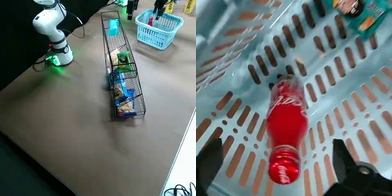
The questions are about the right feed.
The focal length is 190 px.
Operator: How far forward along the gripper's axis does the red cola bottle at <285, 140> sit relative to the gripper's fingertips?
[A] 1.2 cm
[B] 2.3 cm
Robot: B
